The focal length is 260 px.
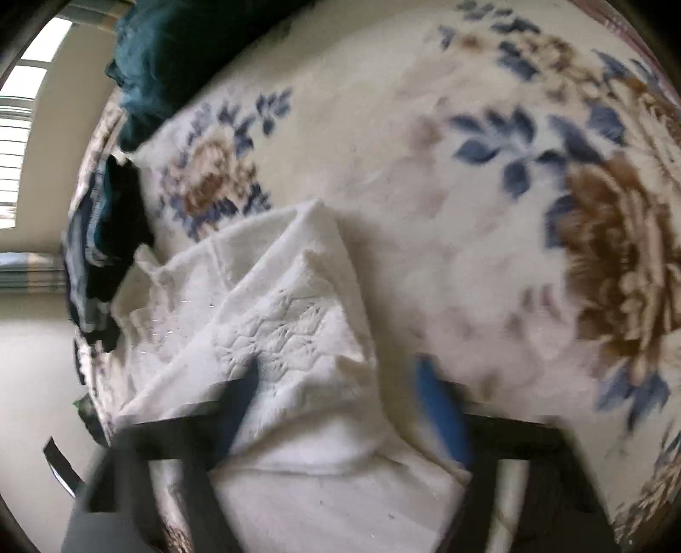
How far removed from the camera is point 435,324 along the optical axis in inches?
5.95

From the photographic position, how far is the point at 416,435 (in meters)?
0.151

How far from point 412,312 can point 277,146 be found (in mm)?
177

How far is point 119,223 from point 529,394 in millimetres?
487

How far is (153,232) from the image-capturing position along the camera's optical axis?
0.298 m

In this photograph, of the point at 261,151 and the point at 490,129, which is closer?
the point at 490,129

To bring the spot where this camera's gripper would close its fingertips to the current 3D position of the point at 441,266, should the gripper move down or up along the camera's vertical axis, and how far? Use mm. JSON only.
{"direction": "up", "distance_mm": 50}

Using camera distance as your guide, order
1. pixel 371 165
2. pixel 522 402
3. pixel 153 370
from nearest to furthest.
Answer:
pixel 522 402 → pixel 371 165 → pixel 153 370

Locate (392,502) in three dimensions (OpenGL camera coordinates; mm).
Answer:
(39, -162, -148)

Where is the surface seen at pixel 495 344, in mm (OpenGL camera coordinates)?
(92, -33, -134)

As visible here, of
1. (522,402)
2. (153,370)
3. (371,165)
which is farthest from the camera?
(153,370)

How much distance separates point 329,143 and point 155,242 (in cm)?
27.6

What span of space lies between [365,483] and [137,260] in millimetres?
334

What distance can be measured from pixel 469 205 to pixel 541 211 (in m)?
0.049

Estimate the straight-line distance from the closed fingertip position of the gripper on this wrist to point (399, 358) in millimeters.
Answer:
48

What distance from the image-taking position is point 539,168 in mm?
121

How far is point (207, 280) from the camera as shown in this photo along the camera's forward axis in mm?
231

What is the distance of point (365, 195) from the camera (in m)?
0.171

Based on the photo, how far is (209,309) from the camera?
233 mm

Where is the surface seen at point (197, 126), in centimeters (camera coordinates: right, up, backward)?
(-18.8, 21.4, -25.8)

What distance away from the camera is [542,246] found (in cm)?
12.3

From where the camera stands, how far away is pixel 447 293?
0.149m

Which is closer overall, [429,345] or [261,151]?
[429,345]

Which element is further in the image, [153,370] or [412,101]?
[153,370]

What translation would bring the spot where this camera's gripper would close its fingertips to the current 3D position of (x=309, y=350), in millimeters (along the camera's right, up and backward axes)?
(-19, 1, -19)

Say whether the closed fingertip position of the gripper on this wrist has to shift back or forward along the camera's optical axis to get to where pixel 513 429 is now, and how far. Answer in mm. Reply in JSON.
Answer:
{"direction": "back", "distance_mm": 69}

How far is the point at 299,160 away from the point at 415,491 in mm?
268
